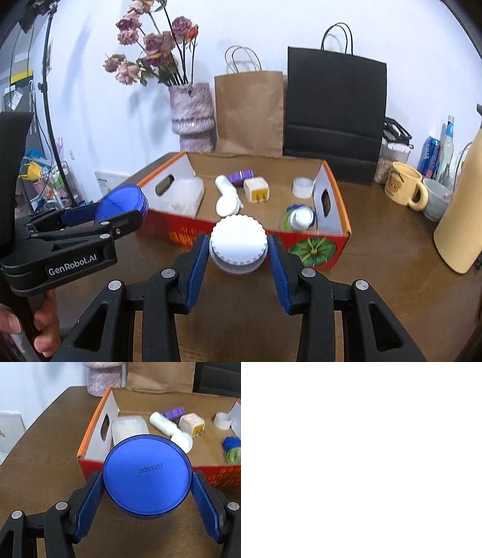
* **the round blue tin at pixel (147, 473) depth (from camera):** 11.8 cm
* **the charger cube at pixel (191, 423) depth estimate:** 30.3 cm
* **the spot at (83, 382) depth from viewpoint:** 54.4 cm
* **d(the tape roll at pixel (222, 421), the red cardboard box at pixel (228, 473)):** 19.8 cm
